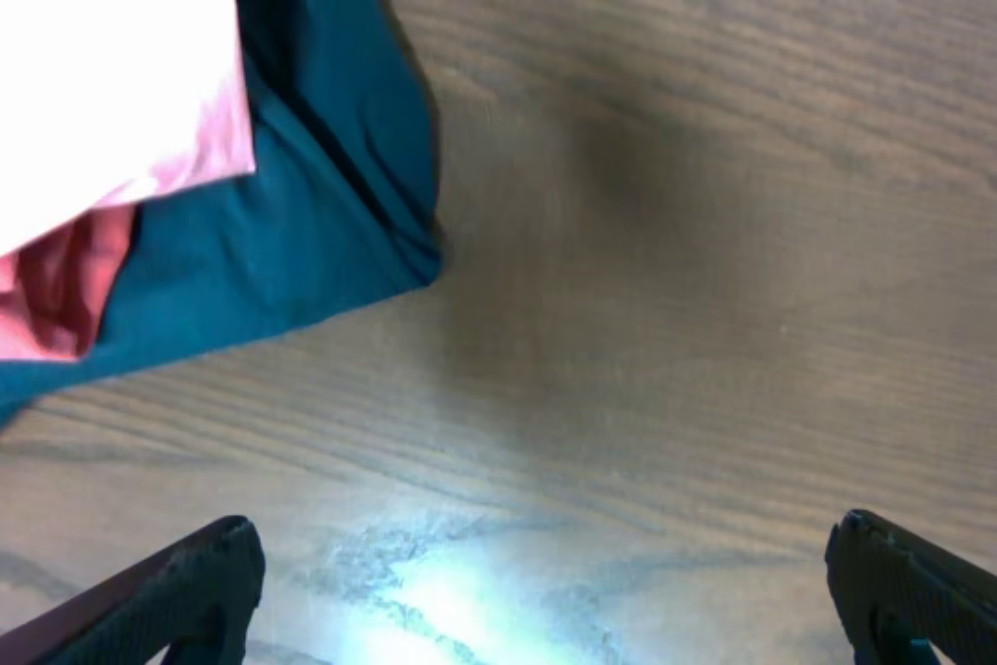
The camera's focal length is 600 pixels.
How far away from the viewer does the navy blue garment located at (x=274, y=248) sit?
214mm.
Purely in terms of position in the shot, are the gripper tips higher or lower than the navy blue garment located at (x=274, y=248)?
Lower.
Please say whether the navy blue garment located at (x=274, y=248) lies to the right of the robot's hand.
No.
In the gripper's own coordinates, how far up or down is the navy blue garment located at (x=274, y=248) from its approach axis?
Up: 5mm.
